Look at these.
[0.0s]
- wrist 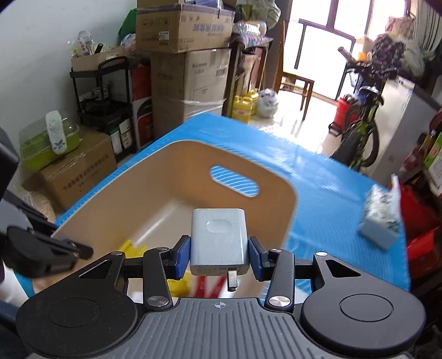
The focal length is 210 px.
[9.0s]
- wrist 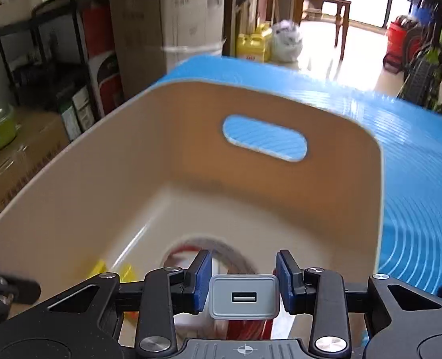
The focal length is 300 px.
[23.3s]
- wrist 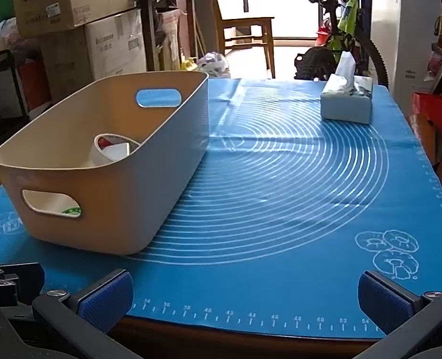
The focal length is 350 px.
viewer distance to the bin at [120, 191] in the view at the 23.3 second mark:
0.309 m
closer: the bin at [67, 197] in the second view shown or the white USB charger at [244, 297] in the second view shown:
the white USB charger
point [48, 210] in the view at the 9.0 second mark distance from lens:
0.182 m
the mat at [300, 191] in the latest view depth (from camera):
0.435 m
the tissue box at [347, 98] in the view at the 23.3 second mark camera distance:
0.576 m
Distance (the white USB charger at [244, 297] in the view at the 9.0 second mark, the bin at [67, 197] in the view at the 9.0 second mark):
0.153 m
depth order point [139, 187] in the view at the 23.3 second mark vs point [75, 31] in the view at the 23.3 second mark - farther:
point [75, 31] in the view at the 23.3 second mark
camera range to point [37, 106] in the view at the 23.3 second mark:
1.274 m
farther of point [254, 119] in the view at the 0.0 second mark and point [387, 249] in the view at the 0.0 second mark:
point [254, 119] in the view at the 0.0 second mark
